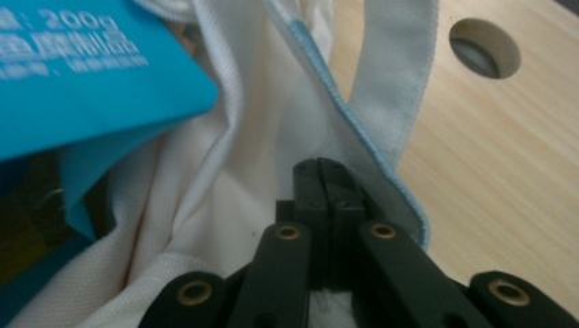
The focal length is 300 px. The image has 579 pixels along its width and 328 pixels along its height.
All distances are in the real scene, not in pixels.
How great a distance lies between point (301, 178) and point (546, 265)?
0.492ft

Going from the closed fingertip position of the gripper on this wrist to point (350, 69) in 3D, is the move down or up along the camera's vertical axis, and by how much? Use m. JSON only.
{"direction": "up", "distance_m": 0.066}

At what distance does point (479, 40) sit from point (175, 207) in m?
0.236

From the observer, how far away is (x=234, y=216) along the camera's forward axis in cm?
13.3

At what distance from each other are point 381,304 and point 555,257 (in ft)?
0.505

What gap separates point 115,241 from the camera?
4.38 inches

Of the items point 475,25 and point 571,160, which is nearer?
point 571,160

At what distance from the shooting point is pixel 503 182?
0.166 metres

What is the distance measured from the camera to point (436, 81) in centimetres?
18.7

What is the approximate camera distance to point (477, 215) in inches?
6.18

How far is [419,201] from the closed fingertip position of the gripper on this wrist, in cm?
7.5

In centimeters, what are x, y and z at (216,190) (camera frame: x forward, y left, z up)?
(14.1, 3.4, -1.3)

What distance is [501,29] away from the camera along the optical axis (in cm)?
21.1

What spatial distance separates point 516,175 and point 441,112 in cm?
5.5

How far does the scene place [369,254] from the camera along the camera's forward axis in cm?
6.3

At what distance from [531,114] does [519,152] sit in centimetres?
3.2

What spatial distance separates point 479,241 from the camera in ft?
0.498

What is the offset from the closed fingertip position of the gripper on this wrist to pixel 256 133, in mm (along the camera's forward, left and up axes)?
(52, 27, 23)

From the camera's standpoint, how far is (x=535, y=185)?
16.8 cm

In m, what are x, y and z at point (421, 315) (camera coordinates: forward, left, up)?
(0.047, -0.021, -0.024)

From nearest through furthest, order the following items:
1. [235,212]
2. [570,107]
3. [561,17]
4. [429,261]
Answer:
[429,261]
[235,212]
[570,107]
[561,17]

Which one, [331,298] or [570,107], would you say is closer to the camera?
[331,298]

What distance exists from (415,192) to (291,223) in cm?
10.6

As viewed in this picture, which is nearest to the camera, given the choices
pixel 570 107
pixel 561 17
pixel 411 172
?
pixel 411 172

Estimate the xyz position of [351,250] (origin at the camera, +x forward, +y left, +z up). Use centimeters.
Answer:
(7.4, -1.6, -2.2)

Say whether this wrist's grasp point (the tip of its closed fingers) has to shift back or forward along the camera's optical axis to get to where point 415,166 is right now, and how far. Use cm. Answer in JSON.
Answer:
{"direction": "forward", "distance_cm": 4.9}

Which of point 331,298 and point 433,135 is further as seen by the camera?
point 433,135
